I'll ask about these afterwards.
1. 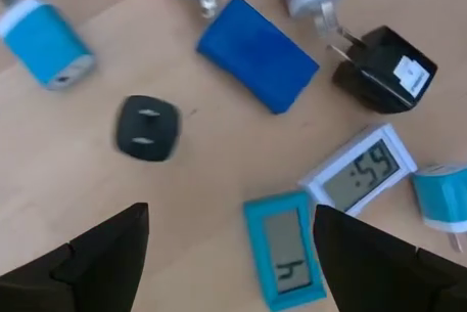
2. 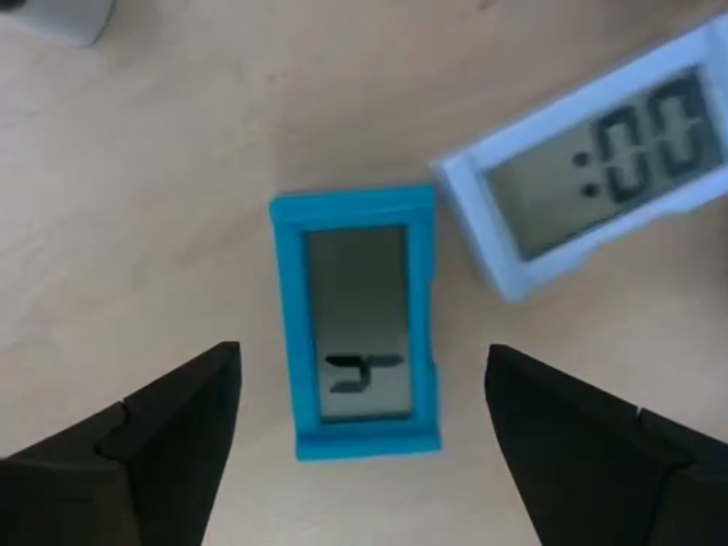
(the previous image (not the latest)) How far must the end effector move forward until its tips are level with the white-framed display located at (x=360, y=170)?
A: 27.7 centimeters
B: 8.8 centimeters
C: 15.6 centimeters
B: 8.8 centimeters
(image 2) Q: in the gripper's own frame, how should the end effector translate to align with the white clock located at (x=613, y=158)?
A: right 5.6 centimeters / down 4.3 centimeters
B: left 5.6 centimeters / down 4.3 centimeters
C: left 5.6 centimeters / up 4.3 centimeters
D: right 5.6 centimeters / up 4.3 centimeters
D: right 5.6 centimeters / up 4.3 centimeters
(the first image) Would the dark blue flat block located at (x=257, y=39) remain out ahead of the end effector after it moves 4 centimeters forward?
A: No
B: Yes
B: Yes
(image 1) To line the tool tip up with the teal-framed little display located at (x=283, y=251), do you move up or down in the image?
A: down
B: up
A: down
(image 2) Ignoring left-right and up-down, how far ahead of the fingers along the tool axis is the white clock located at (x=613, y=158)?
1.4 centimeters
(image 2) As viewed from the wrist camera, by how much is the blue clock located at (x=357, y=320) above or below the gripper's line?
up 0.6 centimeters
